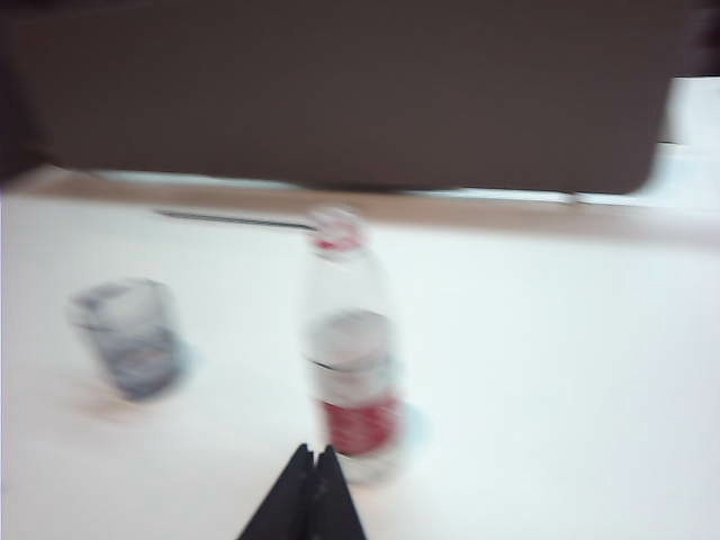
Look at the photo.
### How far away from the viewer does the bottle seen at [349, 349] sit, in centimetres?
33.7 centimetres

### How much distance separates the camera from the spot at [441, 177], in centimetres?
82.4 centimetres

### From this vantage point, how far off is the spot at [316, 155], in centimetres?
89.2 centimetres

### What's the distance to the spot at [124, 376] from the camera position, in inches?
19.5 inches

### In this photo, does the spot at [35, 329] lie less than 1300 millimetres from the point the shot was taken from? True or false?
true

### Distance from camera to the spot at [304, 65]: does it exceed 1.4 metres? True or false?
false

